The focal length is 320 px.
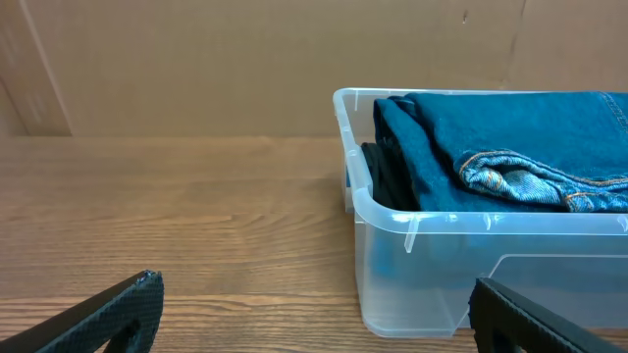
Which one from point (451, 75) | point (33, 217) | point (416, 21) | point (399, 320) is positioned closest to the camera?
point (399, 320)

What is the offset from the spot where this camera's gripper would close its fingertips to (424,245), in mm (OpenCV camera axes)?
(67, 8, 99)

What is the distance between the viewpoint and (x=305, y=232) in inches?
14.78

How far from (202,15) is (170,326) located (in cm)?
47.0

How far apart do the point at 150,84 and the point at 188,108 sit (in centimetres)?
7.5

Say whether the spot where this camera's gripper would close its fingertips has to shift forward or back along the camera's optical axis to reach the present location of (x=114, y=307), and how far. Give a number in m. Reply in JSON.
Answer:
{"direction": "back", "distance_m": 0.022}

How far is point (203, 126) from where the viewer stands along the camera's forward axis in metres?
0.613

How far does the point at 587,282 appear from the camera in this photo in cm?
22.6

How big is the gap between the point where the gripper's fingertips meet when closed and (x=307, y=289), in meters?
0.222

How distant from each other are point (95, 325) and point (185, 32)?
22.26 inches

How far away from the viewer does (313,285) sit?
30.9 cm

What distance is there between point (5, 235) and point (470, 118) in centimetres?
53.7

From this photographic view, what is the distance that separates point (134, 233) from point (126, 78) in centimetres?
33.8

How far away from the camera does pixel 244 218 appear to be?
397 millimetres

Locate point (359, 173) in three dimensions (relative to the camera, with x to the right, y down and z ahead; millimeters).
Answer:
(30, -3, 224)

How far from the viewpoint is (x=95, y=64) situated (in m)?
0.551

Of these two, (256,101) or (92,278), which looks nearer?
(92,278)

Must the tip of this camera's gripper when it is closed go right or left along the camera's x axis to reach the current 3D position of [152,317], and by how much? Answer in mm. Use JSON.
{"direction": "left", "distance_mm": 46}

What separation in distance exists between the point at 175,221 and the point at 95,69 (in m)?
0.366

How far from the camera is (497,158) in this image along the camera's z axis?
236mm

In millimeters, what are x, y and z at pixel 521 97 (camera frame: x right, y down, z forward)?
(246, -96, 379)

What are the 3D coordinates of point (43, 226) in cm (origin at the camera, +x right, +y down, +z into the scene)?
(-32.5, 5.8, 37.6)

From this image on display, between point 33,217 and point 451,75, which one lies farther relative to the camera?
point 451,75

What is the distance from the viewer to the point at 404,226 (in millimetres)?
180

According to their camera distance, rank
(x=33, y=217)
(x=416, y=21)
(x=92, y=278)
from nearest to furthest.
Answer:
(x=92, y=278) → (x=33, y=217) → (x=416, y=21)

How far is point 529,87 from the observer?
602 millimetres

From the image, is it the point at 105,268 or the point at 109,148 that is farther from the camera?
the point at 109,148
